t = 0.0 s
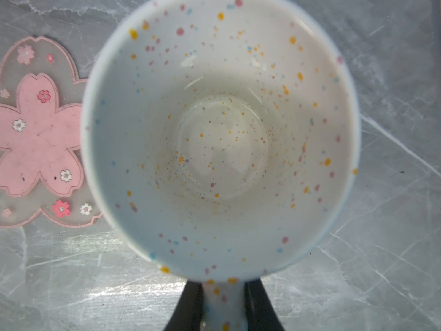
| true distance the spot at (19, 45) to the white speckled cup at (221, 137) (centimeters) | 19.0 |
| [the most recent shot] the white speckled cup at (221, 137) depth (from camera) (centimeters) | 14.6 |
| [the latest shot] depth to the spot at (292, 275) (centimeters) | 16.4 |
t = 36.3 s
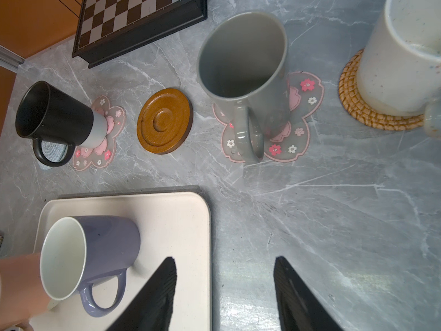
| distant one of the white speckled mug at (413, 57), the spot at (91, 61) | spot at (91, 61) |
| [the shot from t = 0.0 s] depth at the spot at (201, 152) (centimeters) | 14.8 |
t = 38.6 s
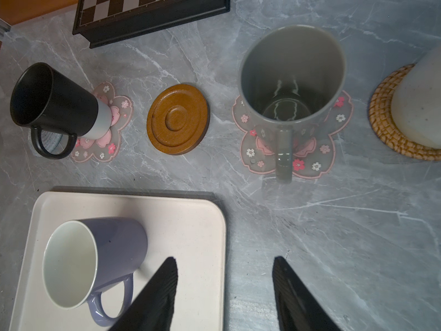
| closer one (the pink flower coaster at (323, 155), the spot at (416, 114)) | spot at (416, 114) |
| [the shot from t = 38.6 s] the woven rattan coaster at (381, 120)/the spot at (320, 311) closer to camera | spot at (320, 311) |
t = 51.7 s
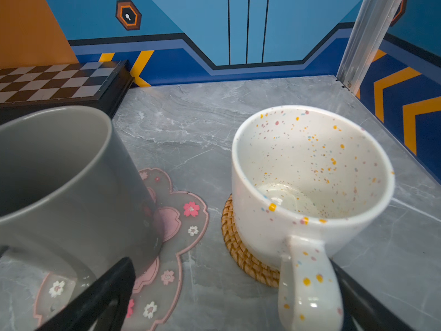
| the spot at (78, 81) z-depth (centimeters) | 33.8 |
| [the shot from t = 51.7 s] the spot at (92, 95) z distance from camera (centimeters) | 30.2 |
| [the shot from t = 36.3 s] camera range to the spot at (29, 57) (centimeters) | 63.4 |
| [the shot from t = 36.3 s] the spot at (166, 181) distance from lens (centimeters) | 30.2 |
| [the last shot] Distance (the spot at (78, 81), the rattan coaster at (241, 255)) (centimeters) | 39.0 |
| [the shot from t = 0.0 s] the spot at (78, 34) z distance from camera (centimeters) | 15.9 |
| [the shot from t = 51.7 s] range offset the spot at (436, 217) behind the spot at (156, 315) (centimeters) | 3.4 |
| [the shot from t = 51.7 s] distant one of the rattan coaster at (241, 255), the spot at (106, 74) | spot at (106, 74) |
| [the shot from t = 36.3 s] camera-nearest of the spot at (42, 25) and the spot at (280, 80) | spot at (280, 80) |
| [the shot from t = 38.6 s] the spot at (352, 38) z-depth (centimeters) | 24.0 |
